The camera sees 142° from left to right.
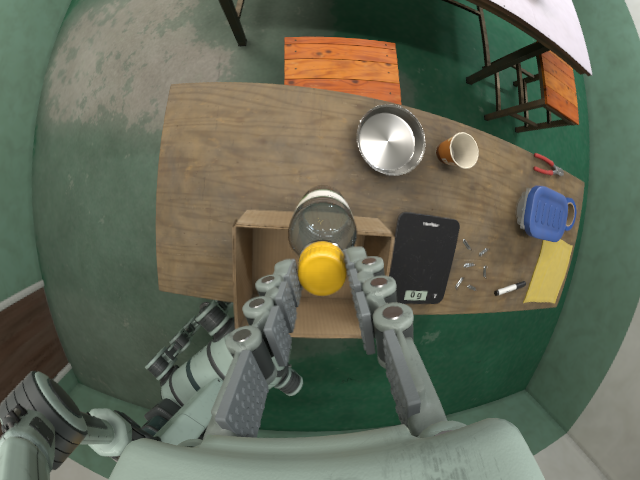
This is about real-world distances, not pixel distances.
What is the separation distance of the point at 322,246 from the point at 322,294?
30mm

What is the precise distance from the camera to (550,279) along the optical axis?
0.657 m

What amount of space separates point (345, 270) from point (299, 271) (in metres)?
0.028

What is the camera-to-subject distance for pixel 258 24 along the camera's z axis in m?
1.042

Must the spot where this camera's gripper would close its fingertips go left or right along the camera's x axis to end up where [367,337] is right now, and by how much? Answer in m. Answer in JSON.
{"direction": "right", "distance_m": 0.018}

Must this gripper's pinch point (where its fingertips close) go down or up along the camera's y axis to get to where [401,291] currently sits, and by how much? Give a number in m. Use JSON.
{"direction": "down", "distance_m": 0.097}

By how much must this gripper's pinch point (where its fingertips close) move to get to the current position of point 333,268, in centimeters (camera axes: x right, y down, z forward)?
(0.7, -0.8, 0.8)

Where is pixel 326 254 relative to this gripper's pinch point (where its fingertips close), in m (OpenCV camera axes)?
(0.003, -0.017, 0.005)

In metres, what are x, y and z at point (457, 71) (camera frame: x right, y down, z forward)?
(0.829, -1.016, 1.177)

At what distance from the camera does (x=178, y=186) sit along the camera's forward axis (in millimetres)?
506

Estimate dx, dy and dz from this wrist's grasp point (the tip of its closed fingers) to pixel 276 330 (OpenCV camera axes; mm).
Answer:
(-19, 11, -48)

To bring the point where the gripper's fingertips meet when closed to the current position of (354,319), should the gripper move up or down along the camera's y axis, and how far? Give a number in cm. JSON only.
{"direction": "down", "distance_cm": 13.3}

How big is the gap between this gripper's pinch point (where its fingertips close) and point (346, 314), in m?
0.391

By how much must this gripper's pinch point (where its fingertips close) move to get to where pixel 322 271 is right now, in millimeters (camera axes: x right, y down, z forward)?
(0, -6, 9)

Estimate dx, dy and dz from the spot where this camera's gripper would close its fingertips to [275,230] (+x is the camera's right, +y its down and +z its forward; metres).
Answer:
(-0.095, -0.045, 0.394)

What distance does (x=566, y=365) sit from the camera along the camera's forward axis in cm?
146.9

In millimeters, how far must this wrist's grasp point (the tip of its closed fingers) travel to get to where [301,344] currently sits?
1460

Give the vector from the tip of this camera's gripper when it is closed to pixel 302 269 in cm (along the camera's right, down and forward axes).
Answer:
(-1.2, -0.7, 0.8)

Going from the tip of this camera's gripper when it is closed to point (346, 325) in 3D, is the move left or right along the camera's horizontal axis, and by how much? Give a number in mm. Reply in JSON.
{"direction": "right", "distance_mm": 49}

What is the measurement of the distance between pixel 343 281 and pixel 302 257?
0.097ft
